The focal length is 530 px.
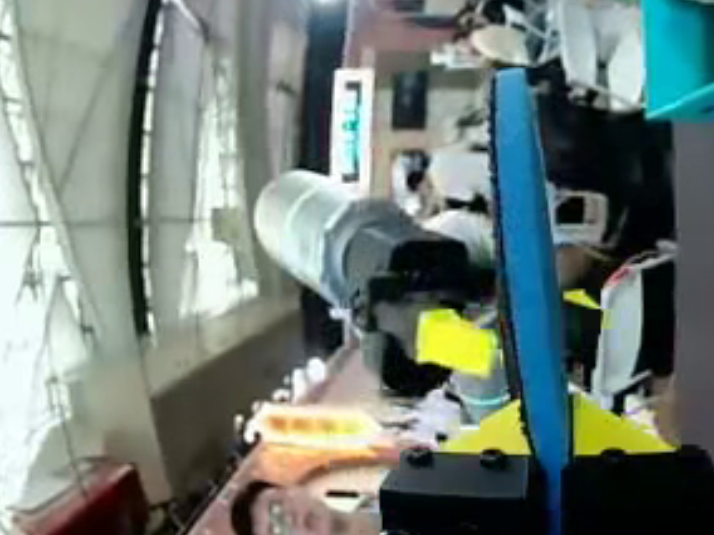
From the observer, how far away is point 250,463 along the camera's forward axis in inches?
200.01

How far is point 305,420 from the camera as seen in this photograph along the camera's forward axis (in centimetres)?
559.1

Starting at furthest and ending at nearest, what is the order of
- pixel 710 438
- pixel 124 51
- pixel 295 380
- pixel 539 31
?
1. pixel 295 380
2. pixel 124 51
3. pixel 539 31
4. pixel 710 438

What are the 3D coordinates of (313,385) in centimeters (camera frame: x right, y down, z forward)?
(-65.9, 156.7, 706.0)

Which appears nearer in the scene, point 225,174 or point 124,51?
point 124,51

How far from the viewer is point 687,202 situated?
0.803 meters

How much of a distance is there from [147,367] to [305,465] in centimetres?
206.5

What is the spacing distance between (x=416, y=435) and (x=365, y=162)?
350.6cm

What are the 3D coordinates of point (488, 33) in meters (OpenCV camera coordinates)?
(1.130, -2.167, 4.459)

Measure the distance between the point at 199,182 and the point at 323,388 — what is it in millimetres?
3020

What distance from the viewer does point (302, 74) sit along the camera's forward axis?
6611 millimetres

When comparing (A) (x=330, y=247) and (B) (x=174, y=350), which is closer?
(A) (x=330, y=247)

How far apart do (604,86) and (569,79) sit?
306mm

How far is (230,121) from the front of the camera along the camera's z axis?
6.550 meters

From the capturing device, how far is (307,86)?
6.700 meters

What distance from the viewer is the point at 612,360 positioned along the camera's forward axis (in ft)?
4.777

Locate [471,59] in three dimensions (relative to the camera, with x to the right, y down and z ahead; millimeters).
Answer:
(1136, -2220, 5241)

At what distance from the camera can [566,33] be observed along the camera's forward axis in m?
1.785

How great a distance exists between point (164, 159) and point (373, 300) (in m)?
6.331

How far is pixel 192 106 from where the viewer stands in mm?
6282

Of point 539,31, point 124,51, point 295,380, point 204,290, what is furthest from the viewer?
point 295,380

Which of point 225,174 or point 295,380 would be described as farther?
point 295,380

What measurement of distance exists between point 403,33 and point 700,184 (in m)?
5.930
